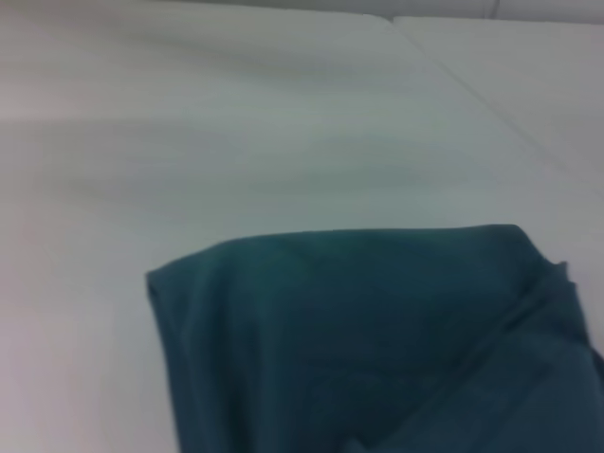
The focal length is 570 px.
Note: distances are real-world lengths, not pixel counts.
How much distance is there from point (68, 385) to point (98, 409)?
0.063ft

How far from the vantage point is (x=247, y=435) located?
0.217 metres

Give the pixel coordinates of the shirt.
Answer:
(379,340)

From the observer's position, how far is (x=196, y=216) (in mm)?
371

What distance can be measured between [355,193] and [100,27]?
349mm

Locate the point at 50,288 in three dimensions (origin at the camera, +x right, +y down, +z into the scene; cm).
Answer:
(-13.1, 3.2, 30.4)

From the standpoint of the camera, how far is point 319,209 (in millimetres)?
401

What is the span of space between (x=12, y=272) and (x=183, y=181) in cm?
12.8

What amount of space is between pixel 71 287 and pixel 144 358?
2.47 inches

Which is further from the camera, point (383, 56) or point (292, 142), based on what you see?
point (383, 56)

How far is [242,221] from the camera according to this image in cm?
37.6

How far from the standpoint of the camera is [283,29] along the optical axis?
684mm

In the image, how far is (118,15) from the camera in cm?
62.9

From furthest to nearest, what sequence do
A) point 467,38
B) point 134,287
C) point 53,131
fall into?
point 467,38 > point 53,131 > point 134,287

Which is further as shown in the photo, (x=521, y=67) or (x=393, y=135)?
(x=521, y=67)

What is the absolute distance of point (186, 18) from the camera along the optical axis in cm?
65.8

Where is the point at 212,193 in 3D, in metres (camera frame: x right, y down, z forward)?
(-0.061, -0.022, 0.395)

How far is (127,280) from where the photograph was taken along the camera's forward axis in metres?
0.318
